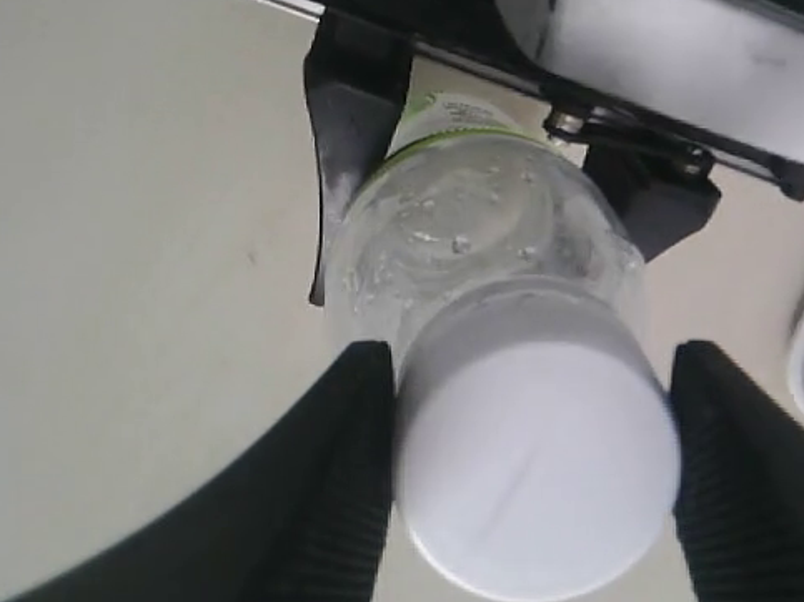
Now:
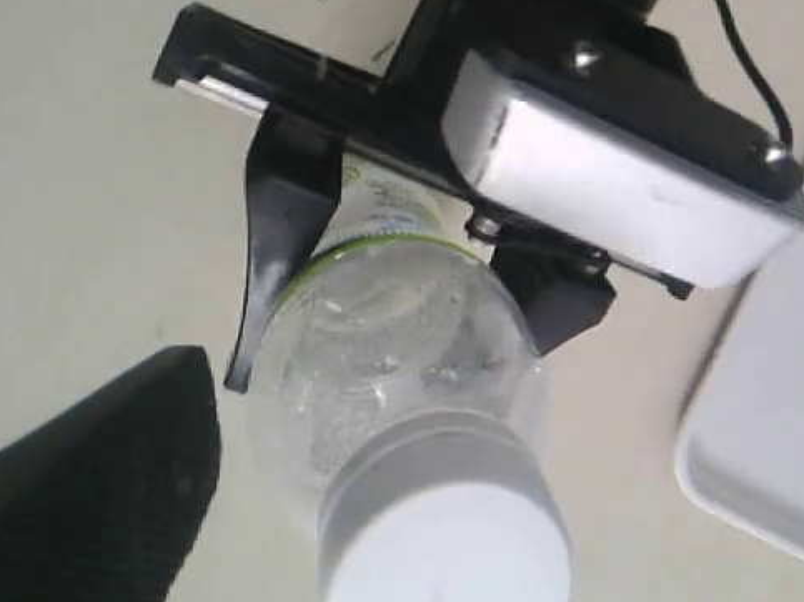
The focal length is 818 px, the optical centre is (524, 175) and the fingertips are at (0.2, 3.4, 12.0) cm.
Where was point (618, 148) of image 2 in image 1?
[704, 0]
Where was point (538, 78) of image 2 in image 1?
out of view
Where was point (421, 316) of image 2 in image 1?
[499, 202]
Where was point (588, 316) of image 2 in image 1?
[690, 220]
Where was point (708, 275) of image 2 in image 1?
out of view
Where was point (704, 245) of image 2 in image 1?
out of view
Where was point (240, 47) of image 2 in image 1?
out of view
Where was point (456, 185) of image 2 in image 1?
[525, 74]
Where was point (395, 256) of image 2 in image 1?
[467, 147]
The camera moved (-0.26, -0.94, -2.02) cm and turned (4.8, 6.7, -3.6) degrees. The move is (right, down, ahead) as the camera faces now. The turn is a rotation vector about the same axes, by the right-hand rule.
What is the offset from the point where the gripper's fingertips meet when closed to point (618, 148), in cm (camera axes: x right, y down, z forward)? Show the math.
Match in image 1: (704, 0)
Lens distortion: small
Corrected for the turn = (704, 0) rotated by (-4.8, -6.7, 3.6) degrees = (612, 81)
Parallax in y = 81 - 148 = -67 px
Pixels from centre = 81 - 175 = -94 px
Depth = (focal length × move down - pixels from centre × move ahead) / parallax = (818 × (-0.94) - (-94) × (-2.02)) / (-67) = (-768.92 - 189.88) / (-67) = -958.8 / (-67) = 14.3 cm
Right of the camera = (x - centre x) × depth / focal length = (618 - 524) × 14.3 / 818 = 1.6 cm
Down from the camera = (y - centre y) × depth / focal length = (148 - 175) × 14.3 / 818 = -0.5 cm
From the fingertips = (right, down, depth) - fingertips = (1.6, -0.5, 14.3) - (0.2, 3.4, 12.0) = (1.4, -3.9, 2.3) cm
Would closing now pinch that exact spot? no
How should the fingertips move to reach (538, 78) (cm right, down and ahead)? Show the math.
Match in image 1: out of view, so can't triangulate
Depth ≈ 14.1 cm
Right of the camera = (x - centre x) × depth / focal length = (538 - 524) × 14.1 / 818 = 0.2 cm
Down from the camera = (y - centre y) × depth / focal length = (78 - 175) × 14.1 / 818 = -1.7 cm
From the fingertips = (right, down, depth) - fingertips = (0.2, -1.7, 14.1) - (0.2, 3.4, 12.0) = (0.0, -5.1, 2.1) cm
Would closing now pinch that exact spot? no
